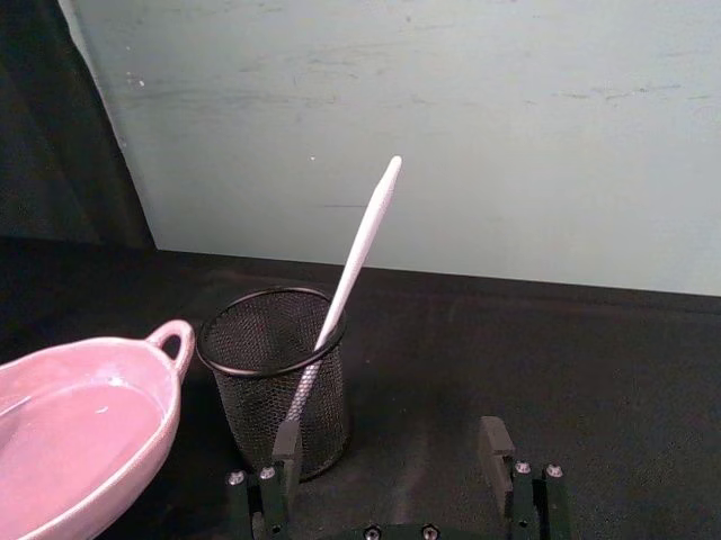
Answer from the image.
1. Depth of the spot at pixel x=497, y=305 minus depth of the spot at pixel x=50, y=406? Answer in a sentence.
With the spot at pixel x=50, y=406 set to zero depth, the spot at pixel x=497, y=305 sits at 12.3 centimetres.
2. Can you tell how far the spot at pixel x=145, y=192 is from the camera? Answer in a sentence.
From the lens, the spot at pixel x=145, y=192 is about 95.9 centimetres away.
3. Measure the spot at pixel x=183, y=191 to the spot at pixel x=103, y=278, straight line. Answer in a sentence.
The spot at pixel x=103, y=278 lies at a distance from the spot at pixel x=183, y=191 of about 42.0 centimetres.
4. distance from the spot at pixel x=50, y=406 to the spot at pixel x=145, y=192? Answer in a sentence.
A string stretched from the spot at pixel x=50, y=406 to the spot at pixel x=145, y=192 would measure 73.6 centimetres.
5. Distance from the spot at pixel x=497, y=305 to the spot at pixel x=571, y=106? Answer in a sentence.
The spot at pixel x=571, y=106 and the spot at pixel x=497, y=305 sit about 39.3 centimetres from each other.
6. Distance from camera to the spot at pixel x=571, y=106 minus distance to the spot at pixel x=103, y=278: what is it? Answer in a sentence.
The spot at pixel x=571, y=106 sits deeper in the scene than the spot at pixel x=103, y=278, by 10.3 centimetres.
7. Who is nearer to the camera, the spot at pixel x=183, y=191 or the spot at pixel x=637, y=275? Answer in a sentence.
Of the two, the spot at pixel x=183, y=191 and the spot at pixel x=637, y=275, the one nearest the camera is the spot at pixel x=637, y=275.
